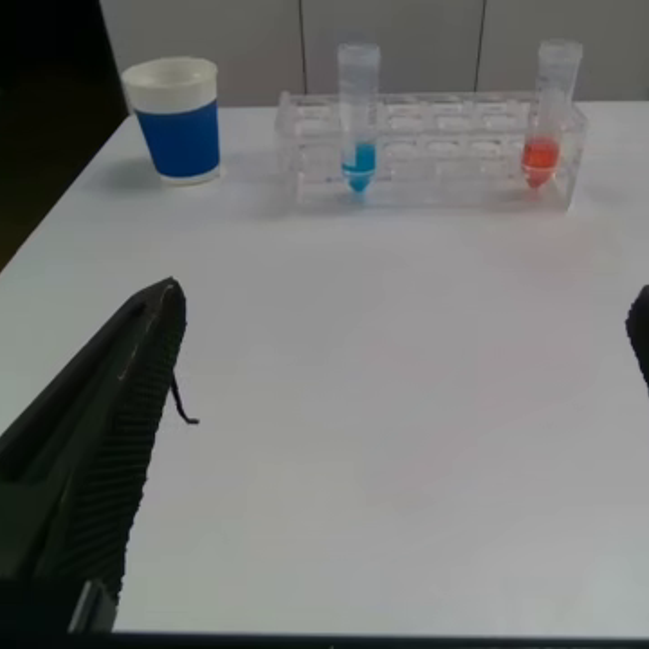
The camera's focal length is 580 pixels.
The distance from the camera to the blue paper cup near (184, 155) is 50.5 centimeters.
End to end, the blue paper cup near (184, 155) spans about 10.7 centimeters.
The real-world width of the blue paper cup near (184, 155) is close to 6.4 centimeters.
